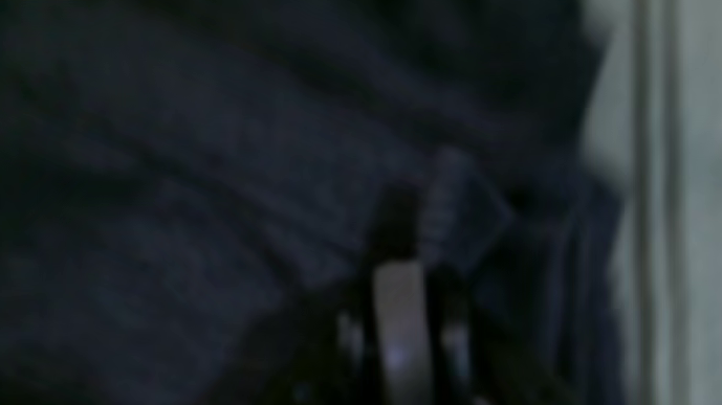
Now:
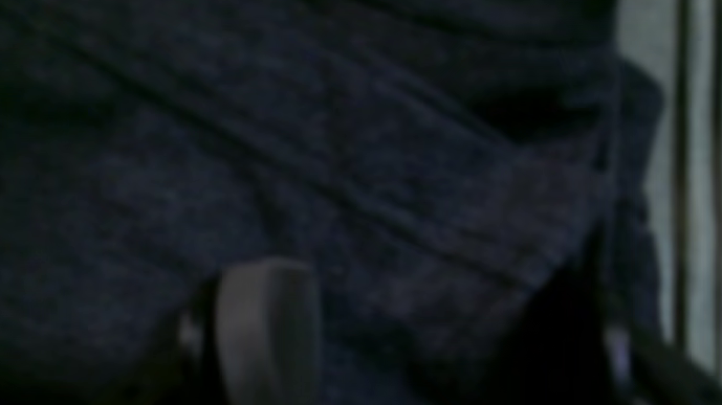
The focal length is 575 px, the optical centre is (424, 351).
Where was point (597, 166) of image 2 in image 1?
[571, 251]
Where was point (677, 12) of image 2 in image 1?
[637, 115]
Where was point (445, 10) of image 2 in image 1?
[436, 122]
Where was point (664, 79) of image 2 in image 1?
[628, 172]
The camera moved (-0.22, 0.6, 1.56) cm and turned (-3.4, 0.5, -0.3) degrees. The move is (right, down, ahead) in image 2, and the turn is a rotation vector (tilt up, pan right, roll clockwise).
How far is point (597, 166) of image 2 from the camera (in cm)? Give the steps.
Match in image 1: (571, 251)
Lens distortion: small
With the camera's turn undone = (571, 251) rotated by (3.4, -0.5, 0.3) degrees = (568, 216)
Disparity in y = 216 - 166 = 50 px
Pixels from centre = 216 - 351 = -135 px
Depth = (focal length * move down - pixels from centre * move ahead) / disparity = (575 * 0.6 - (-135) * 1.56) / 50 = (345 - (-210.6)) / 50 = 555.6 / 50 = 11.1 cm
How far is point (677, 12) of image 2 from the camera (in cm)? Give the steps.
Match in image 1: (637, 115)
Lens distortion: small
With the camera's turn undone = (637, 115) rotated by (3.4, -0.5, 0.3) degrees = (638, 76)
Disparity in y = 76 - 12 = 64 px
Pixels from centre = 76 - 351 = -275 px
Depth = (focal length * move down - pixels from centre * move ahead) / disparity = (575 * 0.6 - (-275) * 1.56) / 64 = (345 - (-429)) / 64 = 774 / 64 = 12.1 cm
